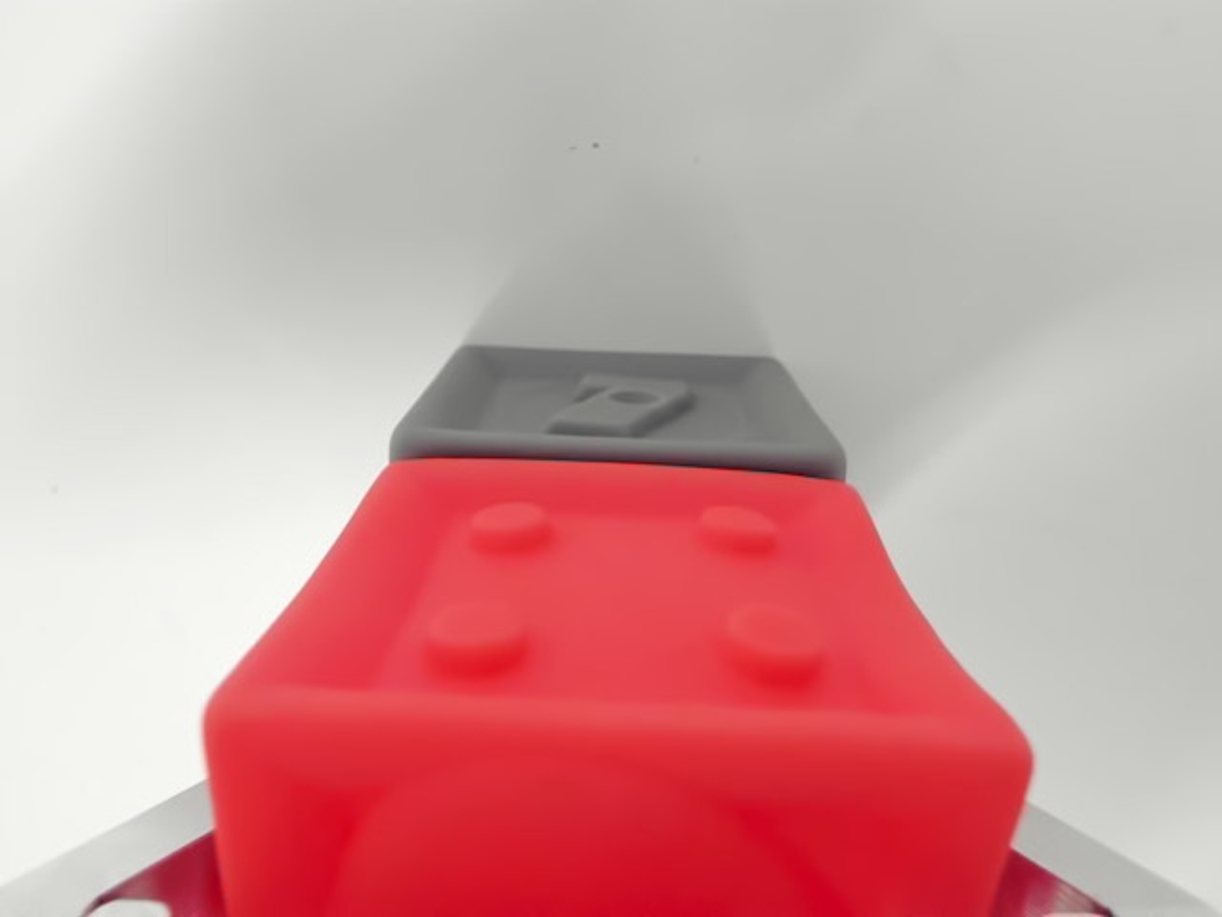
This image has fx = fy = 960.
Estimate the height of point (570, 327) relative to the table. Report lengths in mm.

It's 0 millimeters up.

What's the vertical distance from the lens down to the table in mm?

It's 161 millimeters up.

